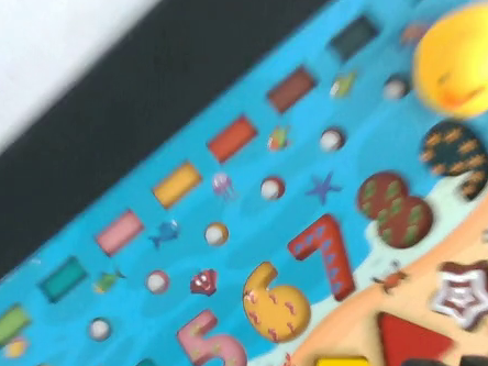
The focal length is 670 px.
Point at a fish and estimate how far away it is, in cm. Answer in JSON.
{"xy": [169, 230], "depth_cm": 35.1}
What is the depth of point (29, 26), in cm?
36.8
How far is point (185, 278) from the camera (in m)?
0.347
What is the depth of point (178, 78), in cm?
36.1
